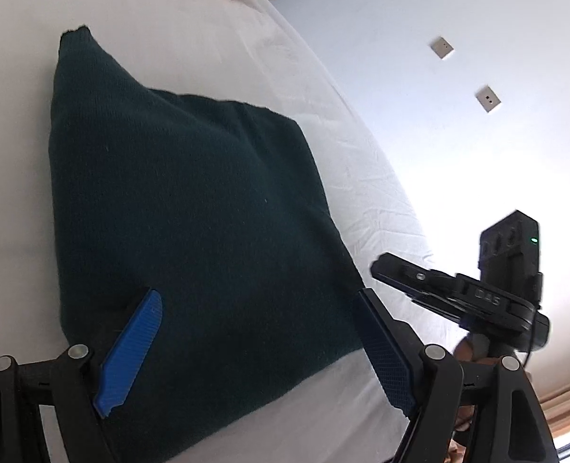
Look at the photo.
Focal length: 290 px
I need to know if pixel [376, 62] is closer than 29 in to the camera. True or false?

False

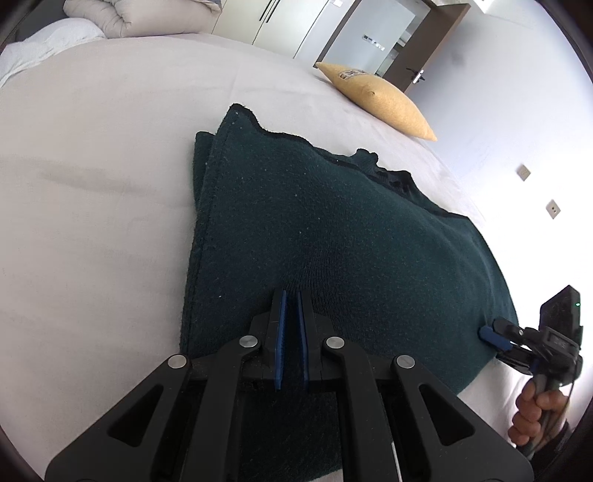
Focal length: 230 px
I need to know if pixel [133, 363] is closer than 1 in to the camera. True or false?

False

